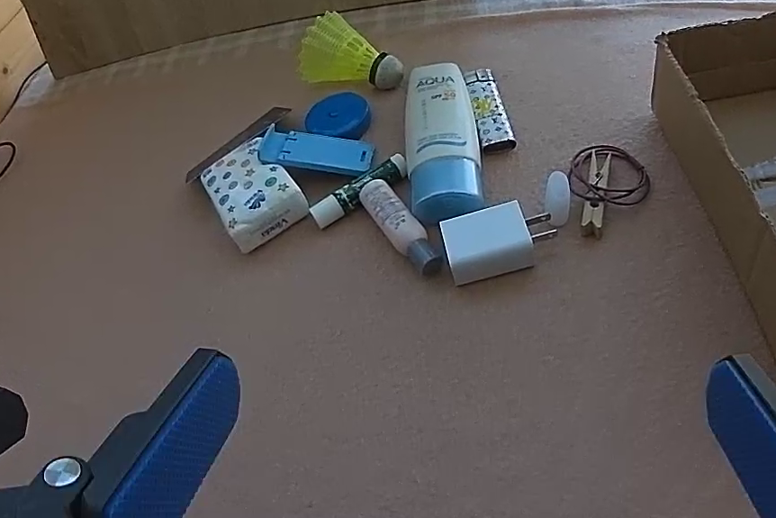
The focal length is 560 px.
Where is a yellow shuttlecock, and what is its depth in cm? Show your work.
Location: (338, 49)
Edges: (300, 46), (388, 53)
Span in pixels = sqrt((388 - 300)^2 + (53 - 46)^2) = 88 px
Actual span ≈ 7.2 cm
Depth = focal length * actual span / span in pixels = 560 * 7.2 / 88 = 45.8 cm
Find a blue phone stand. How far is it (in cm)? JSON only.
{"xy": [316, 153], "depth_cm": 37.3}
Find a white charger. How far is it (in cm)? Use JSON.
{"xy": [491, 241], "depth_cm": 30.4}
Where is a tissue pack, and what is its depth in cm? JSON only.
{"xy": [252, 197], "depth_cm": 34.6}
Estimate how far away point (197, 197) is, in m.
0.39
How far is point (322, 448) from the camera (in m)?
0.26
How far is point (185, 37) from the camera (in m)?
0.53
